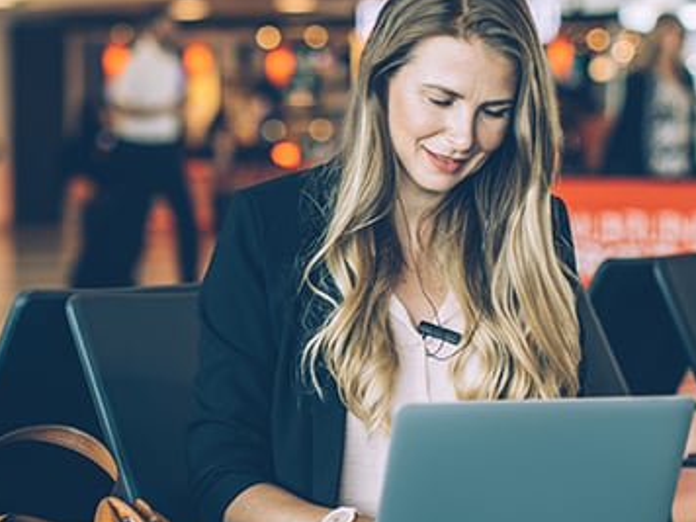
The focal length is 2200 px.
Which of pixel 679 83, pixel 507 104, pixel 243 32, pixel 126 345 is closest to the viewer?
pixel 507 104

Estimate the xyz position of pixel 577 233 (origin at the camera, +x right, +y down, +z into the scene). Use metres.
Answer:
(1.22, -0.15, 11.85)

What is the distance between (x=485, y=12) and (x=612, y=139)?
919cm

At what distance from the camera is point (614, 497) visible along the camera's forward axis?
2.20m

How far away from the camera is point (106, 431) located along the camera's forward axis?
3135 mm

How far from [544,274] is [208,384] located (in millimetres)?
441

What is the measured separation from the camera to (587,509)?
7.19 feet

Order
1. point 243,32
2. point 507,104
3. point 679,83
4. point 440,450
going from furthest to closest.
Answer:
1. point 243,32
2. point 679,83
3. point 507,104
4. point 440,450

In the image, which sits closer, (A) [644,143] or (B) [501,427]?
(B) [501,427]

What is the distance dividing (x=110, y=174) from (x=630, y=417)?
9.52m

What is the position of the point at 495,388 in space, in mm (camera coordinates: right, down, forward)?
(180, 156, 2706)

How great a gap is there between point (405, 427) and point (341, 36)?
2288cm

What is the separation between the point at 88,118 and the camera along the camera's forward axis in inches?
681

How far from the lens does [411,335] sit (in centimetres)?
273

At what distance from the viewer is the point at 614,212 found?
1162 centimetres

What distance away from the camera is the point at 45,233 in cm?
2314

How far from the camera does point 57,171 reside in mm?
26039

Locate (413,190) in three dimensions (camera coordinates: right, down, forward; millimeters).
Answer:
(82, -88, 2770)

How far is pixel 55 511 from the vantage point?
11.0 ft

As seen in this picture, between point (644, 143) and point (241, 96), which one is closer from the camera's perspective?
point (644, 143)

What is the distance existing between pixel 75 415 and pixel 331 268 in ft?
2.51

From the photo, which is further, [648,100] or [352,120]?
[648,100]

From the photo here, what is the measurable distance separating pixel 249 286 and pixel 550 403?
684mm
